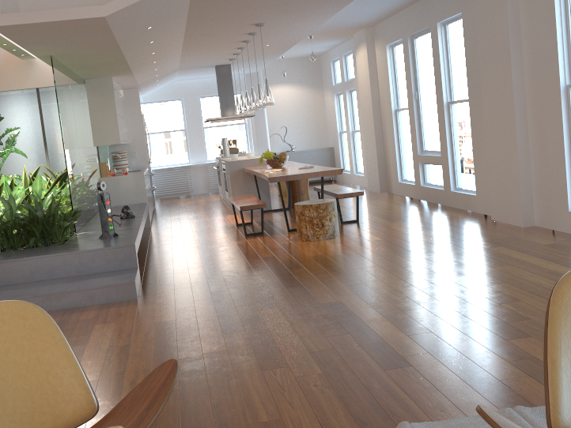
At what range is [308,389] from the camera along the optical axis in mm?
3332

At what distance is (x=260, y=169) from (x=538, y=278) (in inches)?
215

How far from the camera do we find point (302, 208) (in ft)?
24.8

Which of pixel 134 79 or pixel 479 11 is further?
pixel 134 79

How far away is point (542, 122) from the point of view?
667 centimetres

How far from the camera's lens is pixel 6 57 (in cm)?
1043

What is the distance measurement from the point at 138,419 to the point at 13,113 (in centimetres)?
952

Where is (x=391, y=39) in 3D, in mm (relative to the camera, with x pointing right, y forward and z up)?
(1586, 10564, 2623)

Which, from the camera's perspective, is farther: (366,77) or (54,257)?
(366,77)

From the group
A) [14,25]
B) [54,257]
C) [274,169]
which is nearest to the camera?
[14,25]

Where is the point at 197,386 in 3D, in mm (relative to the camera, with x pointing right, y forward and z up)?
(-443, 3522, -867)

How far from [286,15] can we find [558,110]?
3257 mm

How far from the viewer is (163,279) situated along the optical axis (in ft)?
20.9

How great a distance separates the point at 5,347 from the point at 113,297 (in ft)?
10.6

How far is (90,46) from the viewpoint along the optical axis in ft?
22.9

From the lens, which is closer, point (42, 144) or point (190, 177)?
point (42, 144)

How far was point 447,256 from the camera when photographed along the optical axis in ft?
19.9

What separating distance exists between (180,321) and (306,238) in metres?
2.97

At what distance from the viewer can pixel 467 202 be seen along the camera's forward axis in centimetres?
862

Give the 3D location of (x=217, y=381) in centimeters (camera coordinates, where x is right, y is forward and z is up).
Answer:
(-34, 356, -85)

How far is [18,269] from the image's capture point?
604cm

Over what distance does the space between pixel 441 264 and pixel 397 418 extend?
2.96 m

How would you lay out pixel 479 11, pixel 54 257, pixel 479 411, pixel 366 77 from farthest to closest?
pixel 366 77 → pixel 479 11 → pixel 54 257 → pixel 479 411
